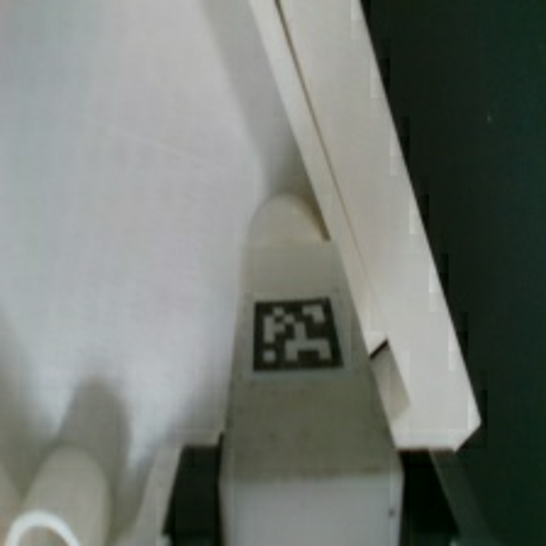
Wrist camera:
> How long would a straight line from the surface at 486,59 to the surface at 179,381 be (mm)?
approx 145mm
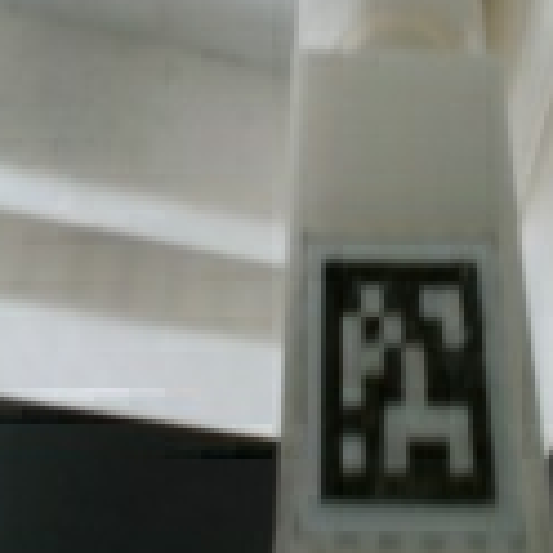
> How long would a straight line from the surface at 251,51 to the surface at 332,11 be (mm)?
approx 41mm
